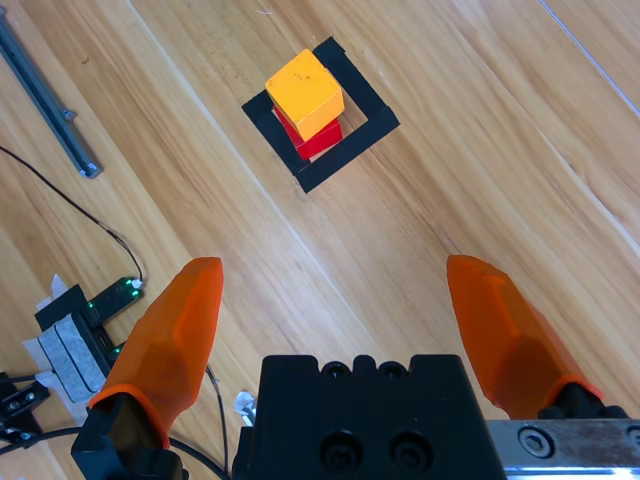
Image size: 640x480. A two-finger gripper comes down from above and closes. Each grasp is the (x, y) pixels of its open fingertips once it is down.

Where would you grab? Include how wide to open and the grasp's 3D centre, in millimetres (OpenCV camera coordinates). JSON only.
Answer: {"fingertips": [[275, 131], [342, 79]], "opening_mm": 64, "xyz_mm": [-8, -109, 299]}

